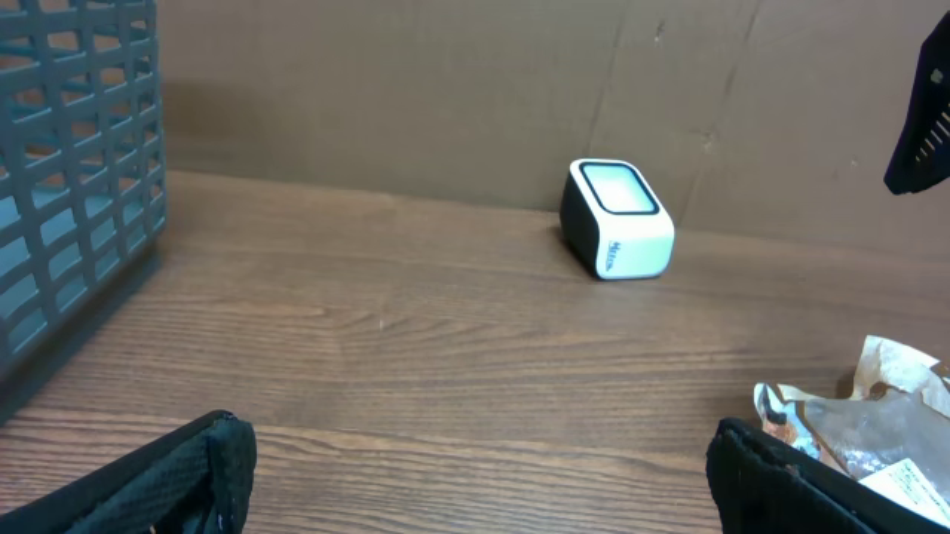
1. What's the depth to the white label seen at column 898, row 481?
A. 14 cm
B. 7 cm
C. 4 cm
D. 26 cm
D.
2. Which way is the white label seen at column 898, row 481 from the fingertips, left or right, and how far?
A. 23 cm right
B. 23 cm left
A.
3. Q: Based on the wrist camera image, which vertical direction must the end effector shift to point directly at the white label seen at column 898, row 481?
A. down
B. up
A.
